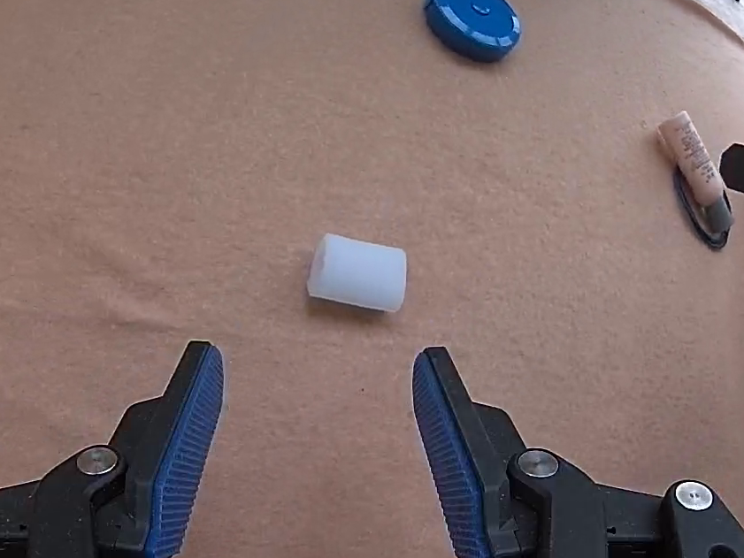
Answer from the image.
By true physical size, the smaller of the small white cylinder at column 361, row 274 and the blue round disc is the small white cylinder.
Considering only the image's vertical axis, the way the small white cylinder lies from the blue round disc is down.
